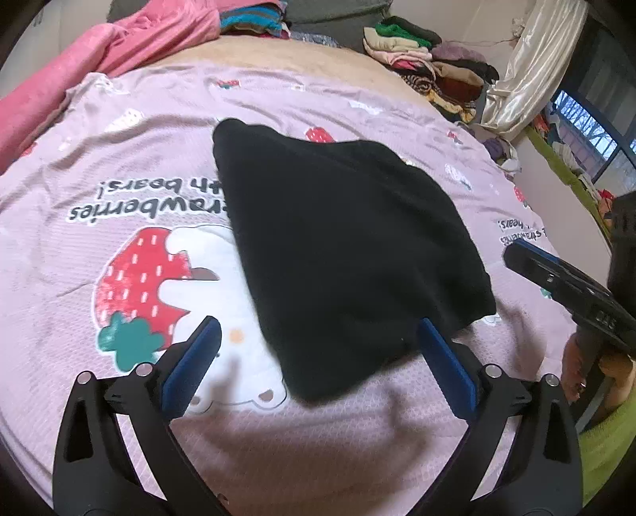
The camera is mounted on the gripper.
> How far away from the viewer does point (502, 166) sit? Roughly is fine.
118 cm
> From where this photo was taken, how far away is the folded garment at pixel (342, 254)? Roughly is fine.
15 cm
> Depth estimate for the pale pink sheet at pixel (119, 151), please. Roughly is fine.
20 cm
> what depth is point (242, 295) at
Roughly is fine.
17 cm
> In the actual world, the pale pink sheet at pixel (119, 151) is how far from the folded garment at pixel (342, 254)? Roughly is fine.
28 cm
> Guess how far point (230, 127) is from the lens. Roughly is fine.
21 cm
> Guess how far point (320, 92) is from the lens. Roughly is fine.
44 cm
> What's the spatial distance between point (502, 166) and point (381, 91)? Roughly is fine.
108 cm
